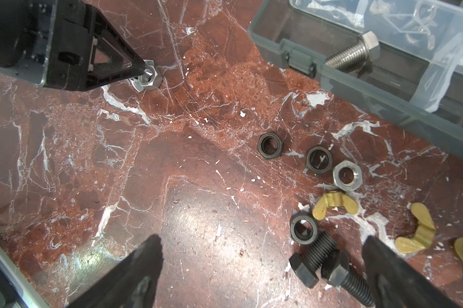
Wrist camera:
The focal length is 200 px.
1. Which way should the end effector shift to line up with the containers at column 384, row 95, left or right?
It's right for the containers at column 384, row 95.
2. Which way should the end effector shift to line up with the silver nut at column 347, row 175, left or right?
It's right for the silver nut at column 347, row 175.
3. Which way should the end effector shift to line up with the silver screw at column 353, row 50, left or right?
It's right for the silver screw at column 353, row 50.
4. 6.9 inches forward along the gripper axis — would that still leave it short of the containers at column 384, row 95? (Y/N)
N.
